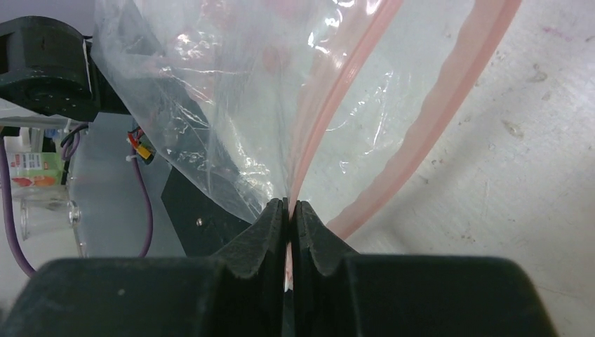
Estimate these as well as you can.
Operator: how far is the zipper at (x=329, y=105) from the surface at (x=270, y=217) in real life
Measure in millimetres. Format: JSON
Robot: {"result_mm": 111}
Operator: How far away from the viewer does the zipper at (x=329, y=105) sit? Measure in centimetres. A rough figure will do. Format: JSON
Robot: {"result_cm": 20}
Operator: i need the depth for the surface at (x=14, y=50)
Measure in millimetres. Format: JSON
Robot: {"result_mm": 273}
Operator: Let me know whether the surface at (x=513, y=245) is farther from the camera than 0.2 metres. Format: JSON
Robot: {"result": false}
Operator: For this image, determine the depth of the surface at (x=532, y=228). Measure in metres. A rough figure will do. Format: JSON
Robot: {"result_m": 0.13}
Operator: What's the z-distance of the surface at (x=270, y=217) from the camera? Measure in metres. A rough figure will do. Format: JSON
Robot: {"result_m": 0.11}
